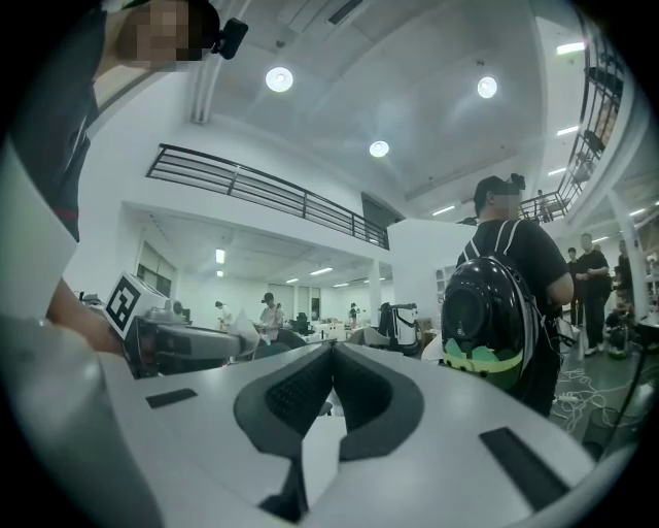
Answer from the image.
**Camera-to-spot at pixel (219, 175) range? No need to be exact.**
2.9 m

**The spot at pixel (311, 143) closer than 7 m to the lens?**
Yep

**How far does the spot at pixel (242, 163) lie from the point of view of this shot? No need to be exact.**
3.4 m

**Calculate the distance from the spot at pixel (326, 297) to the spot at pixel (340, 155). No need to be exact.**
7.1 m

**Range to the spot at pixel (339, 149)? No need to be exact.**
4.9 m

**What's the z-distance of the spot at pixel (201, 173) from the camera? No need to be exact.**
2.7 m

